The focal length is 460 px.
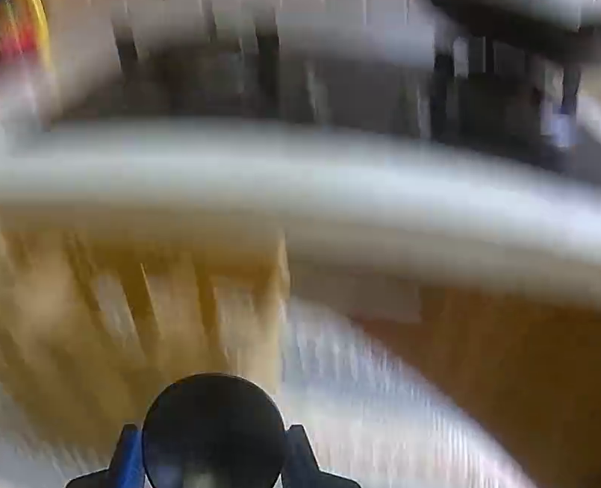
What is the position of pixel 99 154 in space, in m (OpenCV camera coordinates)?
(-0.185, -0.091, 0.402)

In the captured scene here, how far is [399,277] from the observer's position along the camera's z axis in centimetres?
38.8

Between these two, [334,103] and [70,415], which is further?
[334,103]

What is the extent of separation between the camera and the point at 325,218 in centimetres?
34.6

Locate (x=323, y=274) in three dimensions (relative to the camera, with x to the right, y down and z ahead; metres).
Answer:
(0.020, 0.026, 0.396)

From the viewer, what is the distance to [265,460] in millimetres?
104

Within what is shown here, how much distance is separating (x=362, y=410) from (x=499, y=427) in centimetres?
31.3

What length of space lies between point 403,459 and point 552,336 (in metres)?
0.240

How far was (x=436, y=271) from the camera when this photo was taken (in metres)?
0.372

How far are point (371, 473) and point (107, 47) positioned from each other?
2.853 ft

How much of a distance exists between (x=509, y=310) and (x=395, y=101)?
0.264m

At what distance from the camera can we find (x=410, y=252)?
356 millimetres

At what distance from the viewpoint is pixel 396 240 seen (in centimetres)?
35.2

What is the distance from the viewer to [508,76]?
20.96 inches

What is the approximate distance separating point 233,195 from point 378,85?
319mm

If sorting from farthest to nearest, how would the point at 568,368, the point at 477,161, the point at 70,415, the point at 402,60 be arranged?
the point at 402,60 > the point at 568,368 > the point at 477,161 > the point at 70,415

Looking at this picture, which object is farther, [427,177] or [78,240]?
[427,177]

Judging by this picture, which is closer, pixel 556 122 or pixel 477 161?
pixel 477 161

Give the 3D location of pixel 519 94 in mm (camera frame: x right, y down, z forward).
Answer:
(288, -203, 529)

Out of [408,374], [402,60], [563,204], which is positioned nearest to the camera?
[408,374]

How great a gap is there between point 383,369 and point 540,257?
161 millimetres

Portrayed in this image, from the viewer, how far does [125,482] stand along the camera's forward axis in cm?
8.5

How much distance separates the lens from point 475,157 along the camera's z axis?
0.423 metres
